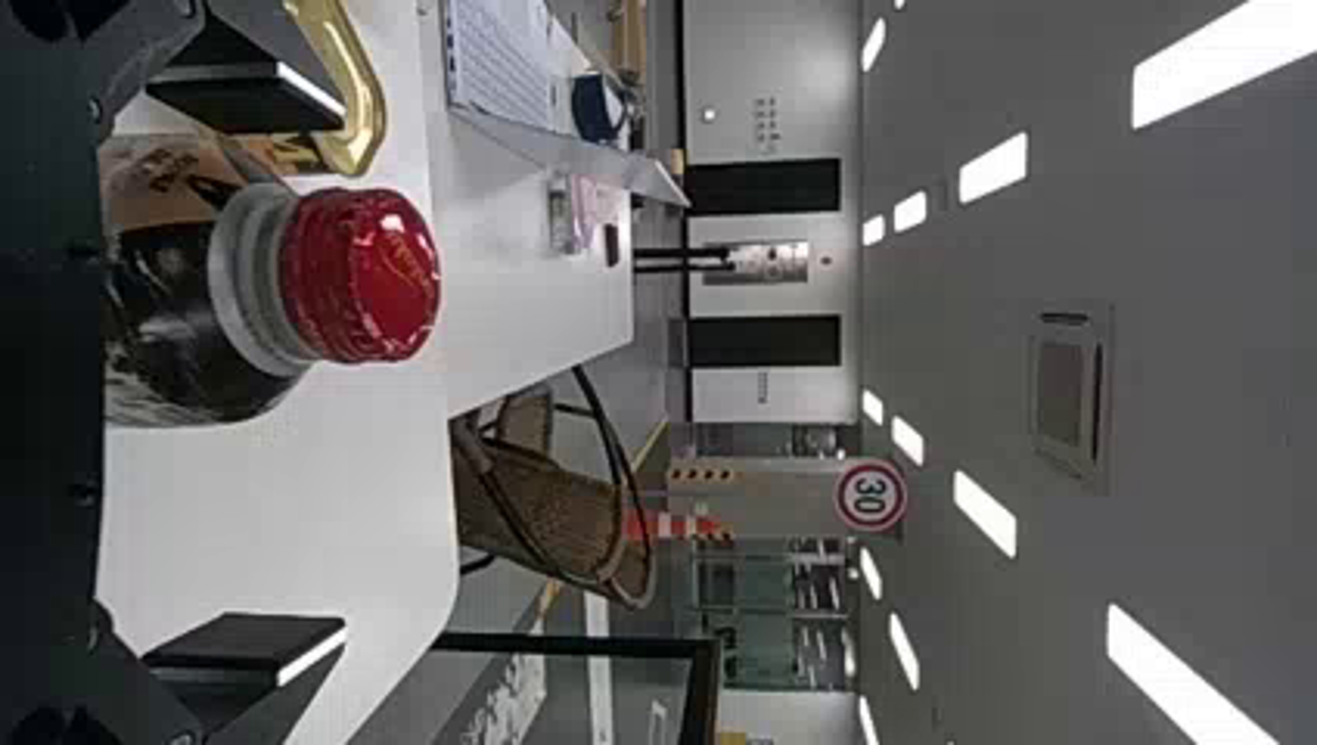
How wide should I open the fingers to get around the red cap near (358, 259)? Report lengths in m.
My estimate is 0.034 metres.

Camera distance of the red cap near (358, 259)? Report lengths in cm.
It's about 13.4 centimetres away.

